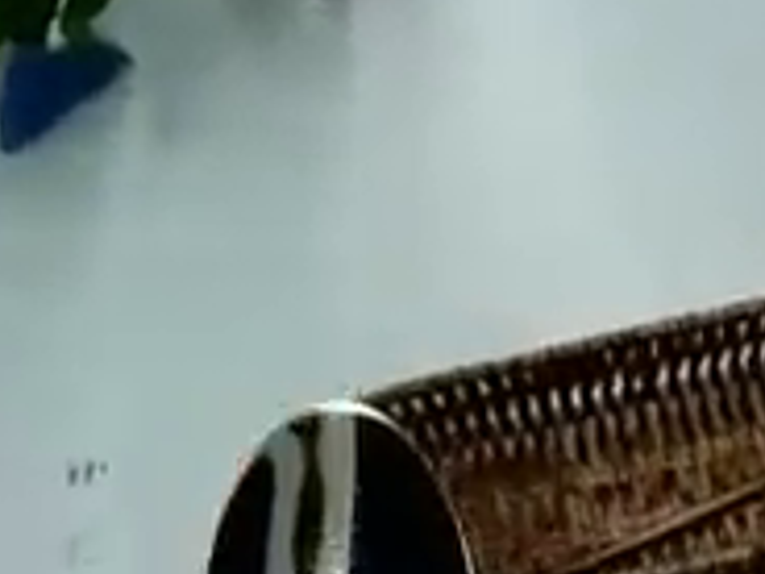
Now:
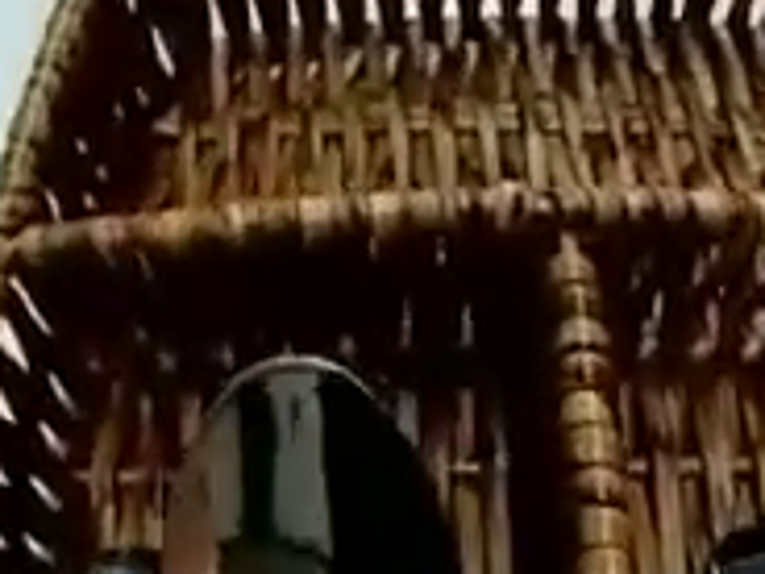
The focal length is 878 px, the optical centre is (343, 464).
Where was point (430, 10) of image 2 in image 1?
[504, 422]
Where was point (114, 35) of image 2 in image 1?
hidden
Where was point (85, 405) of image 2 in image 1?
out of view
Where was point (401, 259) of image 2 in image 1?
out of view
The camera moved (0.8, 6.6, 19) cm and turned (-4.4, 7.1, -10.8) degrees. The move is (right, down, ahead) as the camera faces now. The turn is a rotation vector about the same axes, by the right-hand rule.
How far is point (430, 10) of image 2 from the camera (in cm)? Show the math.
Match in image 1: (504, 422)
Lens distortion: too large to triangulate
Estimated depth ≈ 18.1 cm
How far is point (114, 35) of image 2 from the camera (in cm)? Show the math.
Match in image 1: hidden, so can't triangulate
Estimated depth ≈ 15.5 cm
